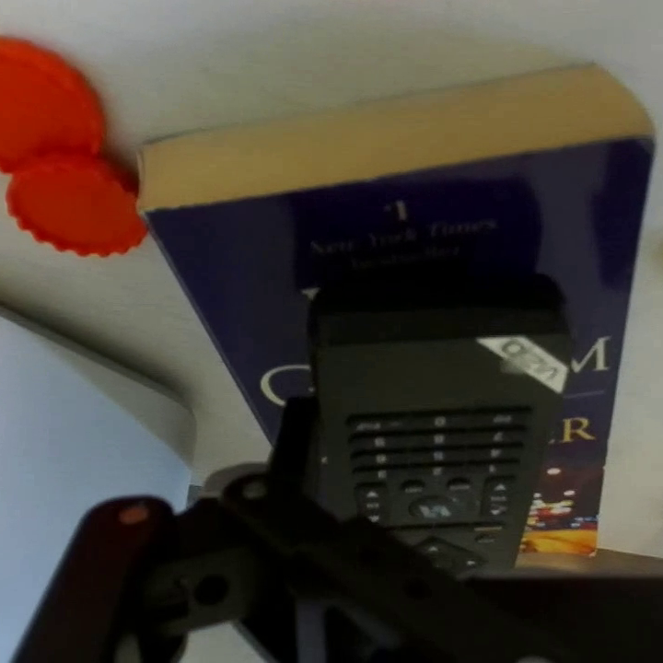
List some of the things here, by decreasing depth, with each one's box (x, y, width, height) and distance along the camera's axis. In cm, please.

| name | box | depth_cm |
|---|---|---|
| red bottle cap | [6, 155, 141, 101] | 16.3 |
| black remote control | [309, 275, 261, 298] | 15.3 |
| blue paperback book | [140, 66, 513, 488] | 13.4 |

